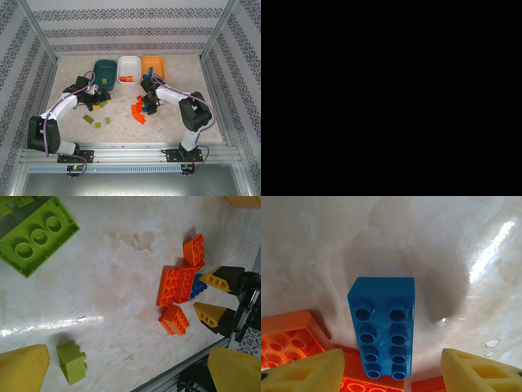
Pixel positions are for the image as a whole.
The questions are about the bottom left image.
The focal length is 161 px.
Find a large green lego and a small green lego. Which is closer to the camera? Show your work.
Large green lego: pixel (36, 234), depth ≈ 13.0 cm
Small green lego: pixel (72, 362), depth ≈ 16.5 cm
Compare the depths: 13.0 < 16.5
Closer: large green lego
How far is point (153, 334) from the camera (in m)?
0.302
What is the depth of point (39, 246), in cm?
13.4
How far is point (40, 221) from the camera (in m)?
0.129
